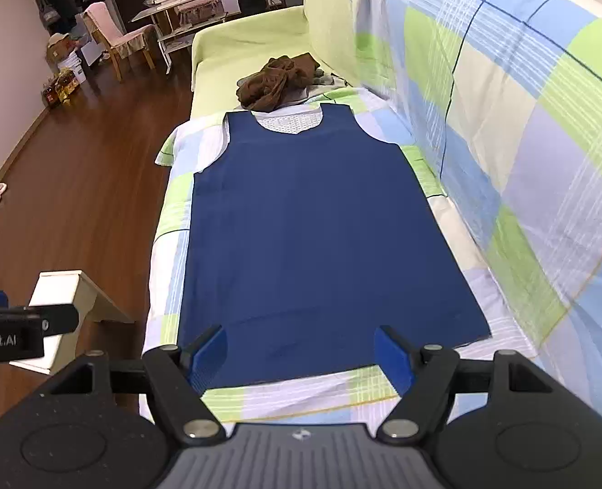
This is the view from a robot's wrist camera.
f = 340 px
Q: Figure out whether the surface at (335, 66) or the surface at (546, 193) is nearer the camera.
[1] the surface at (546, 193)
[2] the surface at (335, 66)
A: 1
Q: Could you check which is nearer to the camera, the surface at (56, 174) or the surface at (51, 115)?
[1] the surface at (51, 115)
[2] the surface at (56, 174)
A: 2
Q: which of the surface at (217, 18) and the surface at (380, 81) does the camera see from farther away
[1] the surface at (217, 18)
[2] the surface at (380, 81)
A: 1
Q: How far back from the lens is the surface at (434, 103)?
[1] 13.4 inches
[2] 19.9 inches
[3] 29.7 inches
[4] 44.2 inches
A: 2
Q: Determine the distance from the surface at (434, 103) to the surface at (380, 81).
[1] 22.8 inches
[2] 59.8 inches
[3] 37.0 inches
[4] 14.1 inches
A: 4
